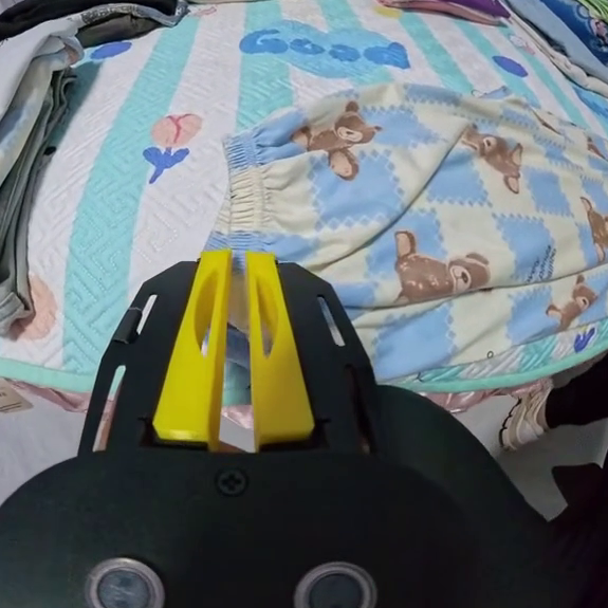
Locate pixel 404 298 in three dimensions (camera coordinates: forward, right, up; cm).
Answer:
(30.1, 10.3, 0.3)

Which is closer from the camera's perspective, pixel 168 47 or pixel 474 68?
pixel 168 47

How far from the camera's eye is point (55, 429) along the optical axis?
91.2 cm

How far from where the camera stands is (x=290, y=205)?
29.1 centimetres

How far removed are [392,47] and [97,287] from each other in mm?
715

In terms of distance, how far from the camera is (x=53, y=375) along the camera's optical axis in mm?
269

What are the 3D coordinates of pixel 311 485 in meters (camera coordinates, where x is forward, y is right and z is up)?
(0.055, 0.003, -0.037)

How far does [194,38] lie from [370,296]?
628 millimetres

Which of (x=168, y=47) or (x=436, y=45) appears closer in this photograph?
(x=168, y=47)

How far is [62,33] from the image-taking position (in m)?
0.241

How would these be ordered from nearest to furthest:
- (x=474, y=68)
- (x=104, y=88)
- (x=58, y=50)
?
(x=58, y=50), (x=104, y=88), (x=474, y=68)

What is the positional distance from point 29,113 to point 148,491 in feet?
1.640

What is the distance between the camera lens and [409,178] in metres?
0.313

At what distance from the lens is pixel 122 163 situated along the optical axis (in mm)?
315

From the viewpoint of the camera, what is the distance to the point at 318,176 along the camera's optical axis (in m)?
0.301

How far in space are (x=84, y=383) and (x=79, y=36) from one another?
0.765 meters

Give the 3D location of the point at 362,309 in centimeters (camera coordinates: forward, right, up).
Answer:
(29.9, 5.8, -0.6)

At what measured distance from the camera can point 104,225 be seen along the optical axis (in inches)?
11.48

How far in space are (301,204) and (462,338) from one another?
0.234 metres

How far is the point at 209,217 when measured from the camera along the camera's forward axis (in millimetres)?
310

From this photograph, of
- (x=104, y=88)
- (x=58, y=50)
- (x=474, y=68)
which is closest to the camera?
(x=58, y=50)

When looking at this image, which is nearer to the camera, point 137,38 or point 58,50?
point 58,50

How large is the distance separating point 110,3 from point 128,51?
157 millimetres
